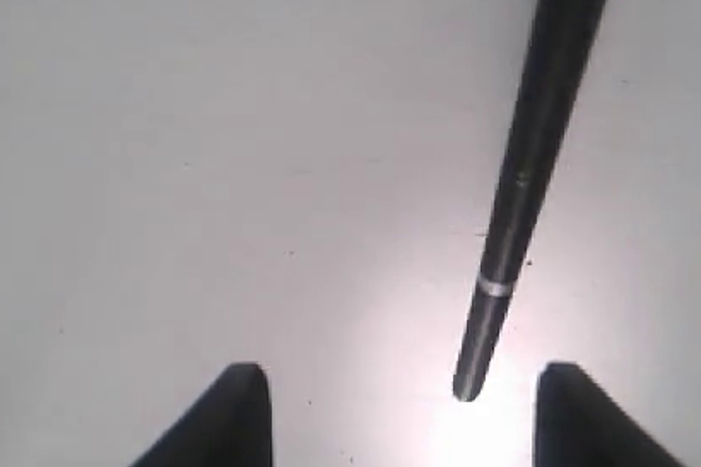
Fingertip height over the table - 0.09 m
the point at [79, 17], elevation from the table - 0.00 m
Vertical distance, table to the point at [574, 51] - 0.02 m
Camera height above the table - 0.14 m
